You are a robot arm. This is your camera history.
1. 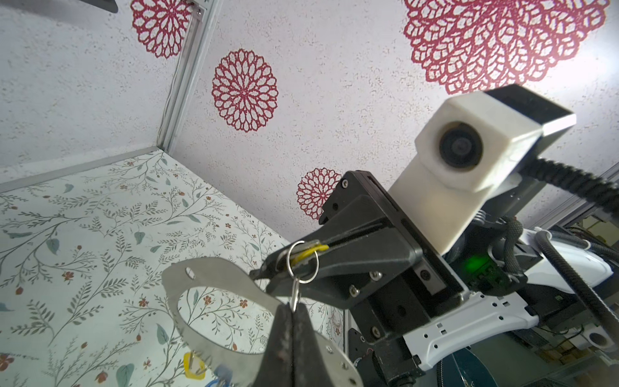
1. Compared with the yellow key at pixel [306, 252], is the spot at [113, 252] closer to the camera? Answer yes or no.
No.
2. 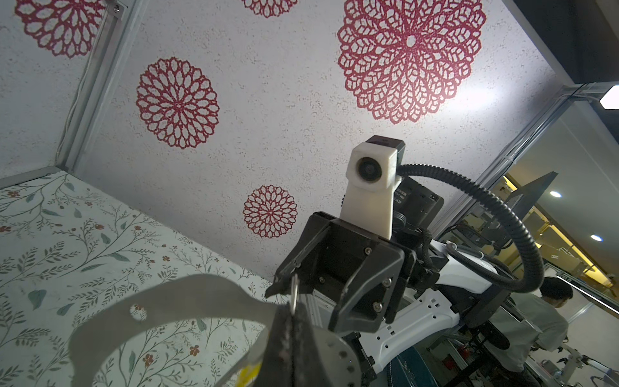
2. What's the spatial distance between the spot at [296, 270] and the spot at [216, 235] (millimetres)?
567 mm.
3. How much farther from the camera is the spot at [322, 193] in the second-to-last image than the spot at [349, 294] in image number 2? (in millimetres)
549 mm.
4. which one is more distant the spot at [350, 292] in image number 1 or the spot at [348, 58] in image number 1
The spot at [348, 58] in image number 1.
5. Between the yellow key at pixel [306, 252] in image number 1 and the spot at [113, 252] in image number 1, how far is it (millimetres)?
441 mm.
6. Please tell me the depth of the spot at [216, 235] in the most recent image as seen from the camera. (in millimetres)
699 mm.
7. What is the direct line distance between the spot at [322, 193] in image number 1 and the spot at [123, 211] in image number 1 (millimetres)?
510 mm.
